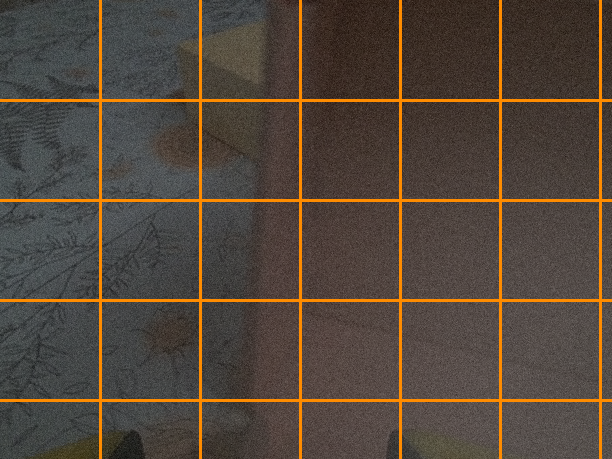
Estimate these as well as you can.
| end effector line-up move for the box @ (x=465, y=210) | 5.0 cm to the right, 2.7 cm up. |
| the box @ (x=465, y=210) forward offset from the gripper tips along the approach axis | 5.3 cm. |
